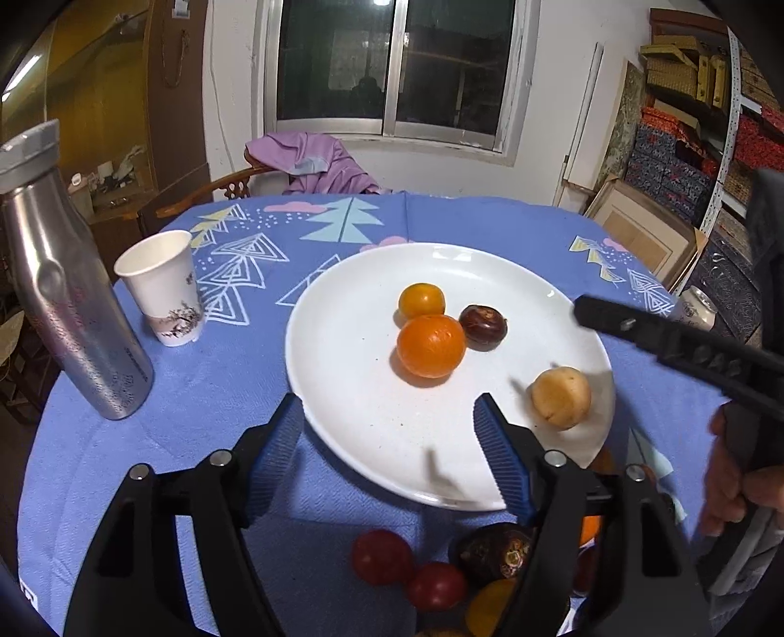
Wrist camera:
| the orange at column 431, row 343 width estimate | 4.5 centimeters |
| real distance the plate at column 404, row 429 to the orange at column 431, row 343 | 5.7 centimeters |
| distance camera to the orange at column 431, row 343 | 18.5 centimeters |
